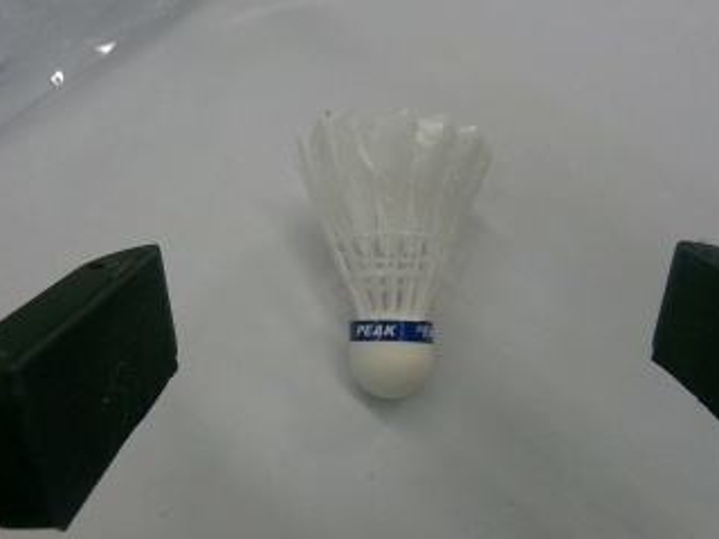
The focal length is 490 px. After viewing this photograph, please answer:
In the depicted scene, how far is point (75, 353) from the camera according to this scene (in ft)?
0.21

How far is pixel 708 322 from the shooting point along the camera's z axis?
7.6 centimetres

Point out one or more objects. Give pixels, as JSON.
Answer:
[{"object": "white shuttlecock", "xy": [394, 263]}, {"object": "blue band", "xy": [389, 331]}]

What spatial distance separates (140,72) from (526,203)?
0.629ft

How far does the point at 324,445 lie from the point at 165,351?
83 mm

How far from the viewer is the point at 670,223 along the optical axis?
175mm

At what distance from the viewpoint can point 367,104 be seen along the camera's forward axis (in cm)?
21.6

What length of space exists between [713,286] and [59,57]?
0.957 feet

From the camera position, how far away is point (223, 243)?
0.19m

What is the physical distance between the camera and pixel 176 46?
9.67 inches

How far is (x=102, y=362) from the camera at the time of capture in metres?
0.07

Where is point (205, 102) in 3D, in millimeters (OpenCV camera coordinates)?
(-70, -77, 227)

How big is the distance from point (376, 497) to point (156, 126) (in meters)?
0.18

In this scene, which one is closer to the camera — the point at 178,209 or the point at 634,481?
the point at 634,481

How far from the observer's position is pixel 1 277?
0.20 meters

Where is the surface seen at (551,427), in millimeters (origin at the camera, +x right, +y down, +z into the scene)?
(60, 49, 149)

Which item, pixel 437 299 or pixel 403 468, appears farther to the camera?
pixel 437 299

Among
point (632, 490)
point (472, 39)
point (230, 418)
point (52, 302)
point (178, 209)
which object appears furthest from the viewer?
point (472, 39)
